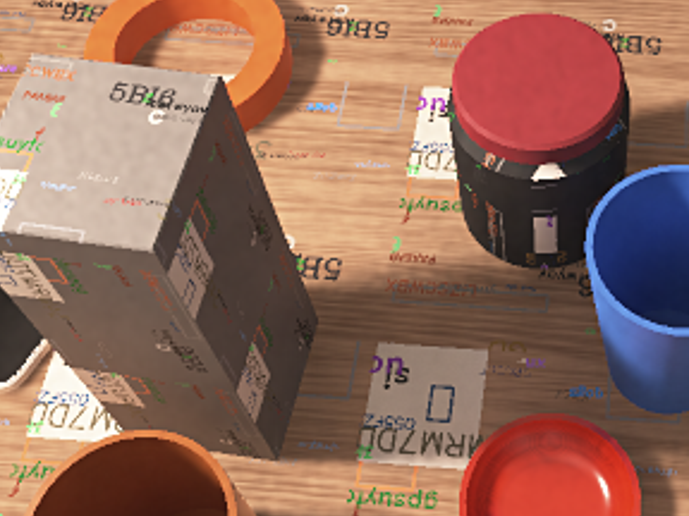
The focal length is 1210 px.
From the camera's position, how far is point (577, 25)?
54.0 centimetres

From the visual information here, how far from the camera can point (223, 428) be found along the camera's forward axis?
0.552 meters

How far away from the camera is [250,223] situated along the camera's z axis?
49.2 cm

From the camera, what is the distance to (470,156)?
539mm

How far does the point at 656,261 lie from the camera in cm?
54.5

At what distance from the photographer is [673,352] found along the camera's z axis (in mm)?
476

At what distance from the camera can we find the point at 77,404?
0.610 meters
